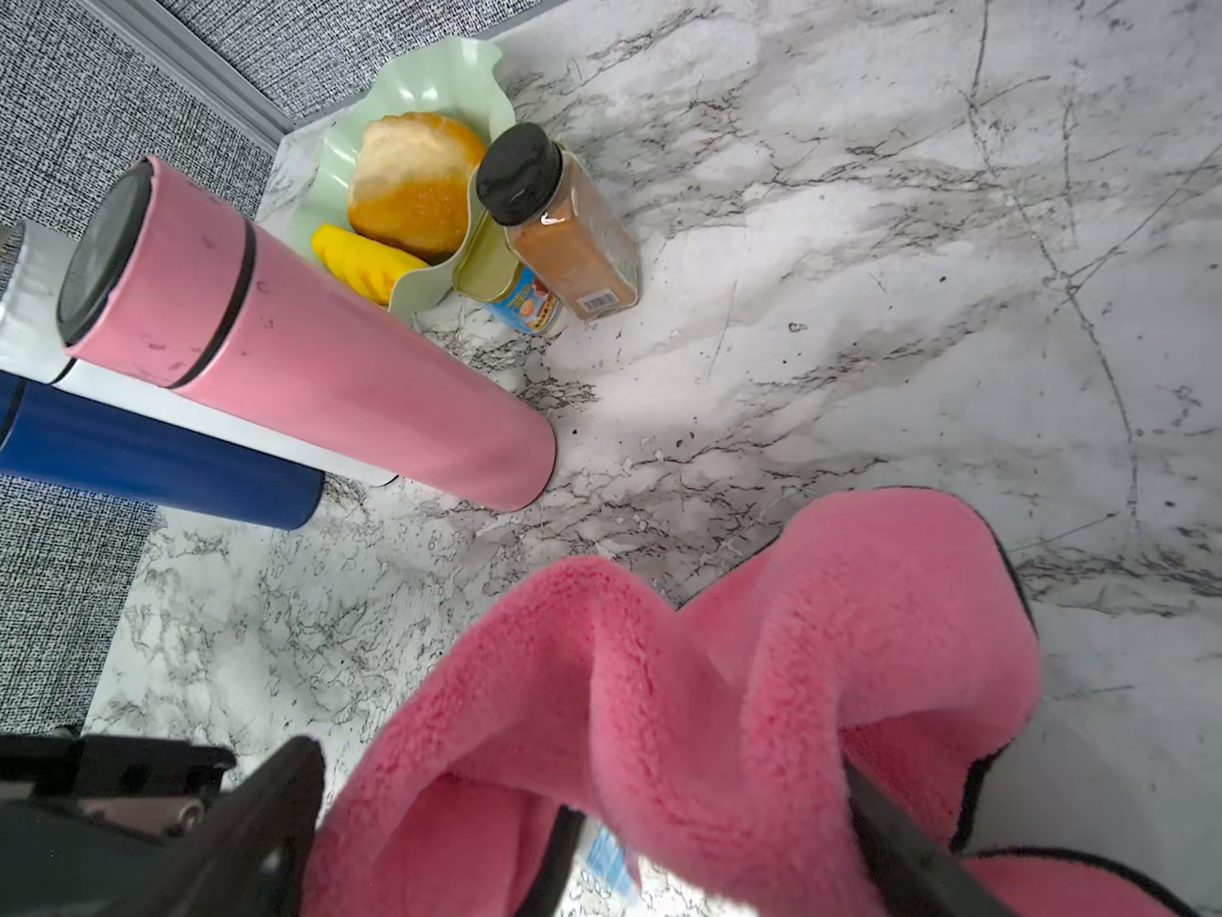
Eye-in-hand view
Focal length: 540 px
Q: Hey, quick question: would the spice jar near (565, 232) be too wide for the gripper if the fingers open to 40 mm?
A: yes
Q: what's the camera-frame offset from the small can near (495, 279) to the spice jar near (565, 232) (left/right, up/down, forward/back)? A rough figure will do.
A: 41 mm to the right, 2 mm up, 59 mm back
